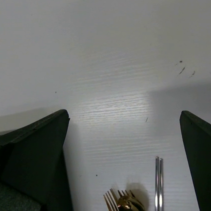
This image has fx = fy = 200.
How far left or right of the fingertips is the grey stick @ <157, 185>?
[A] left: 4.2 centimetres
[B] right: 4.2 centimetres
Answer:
B
